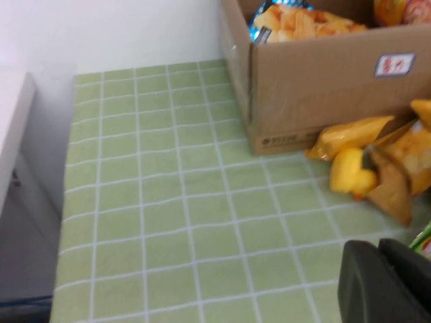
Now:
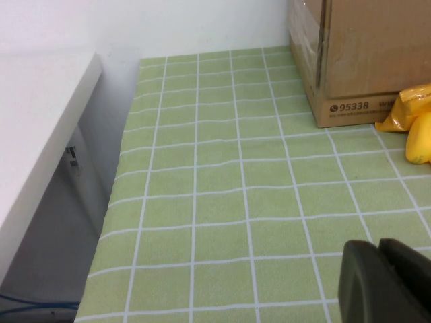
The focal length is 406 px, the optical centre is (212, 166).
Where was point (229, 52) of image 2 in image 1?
[166, 67]
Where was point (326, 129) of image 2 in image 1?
[260, 157]
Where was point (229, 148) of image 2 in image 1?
[173, 182]
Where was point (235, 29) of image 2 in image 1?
[170, 45]
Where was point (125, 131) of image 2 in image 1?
[67, 165]
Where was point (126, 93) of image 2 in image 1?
[62, 108]
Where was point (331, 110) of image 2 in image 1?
[263, 143]
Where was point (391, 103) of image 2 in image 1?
[316, 134]
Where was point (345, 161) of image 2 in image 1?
[278, 193]
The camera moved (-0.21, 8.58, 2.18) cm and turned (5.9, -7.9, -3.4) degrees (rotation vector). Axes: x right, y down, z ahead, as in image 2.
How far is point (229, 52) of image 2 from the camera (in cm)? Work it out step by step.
Match in image 1: (166, 67)
Lens distortion: small
Without the rotation = (166, 67) rotated by (-5.9, 7.9, 3.4) degrees = (227, 110)
Parallax in y = 110 − 52 = 58 px
Pixels from centre = 110 − 166 = -56 px
Depth = (focal length × move down − pixels from centre × move ahead) / parallax = (406 × 8.58 − (-56) × 2.18) / 58 = (3483.48 − (-122.08)) / 58 = 3605.56 / 58 = 62.2 cm
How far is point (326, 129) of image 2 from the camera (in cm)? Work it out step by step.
Match in image 1: (260, 157)
Lens distortion: small
Without the rotation = (260, 157) rotated by (-5.9, 7.9, 3.4) degrees = (318, 204)
Parallax in y = 204 − 129 = 75 px
Pixels from centre = 204 − 166 = 38 px
Depth = (focal length × move down − pixels from centre × move ahead) / parallax = (406 × 8.58 − 38 × 2.18) / 75 = (3483.48 − 82.84) / 75 = 3400.64 / 75 = 45.3 cm
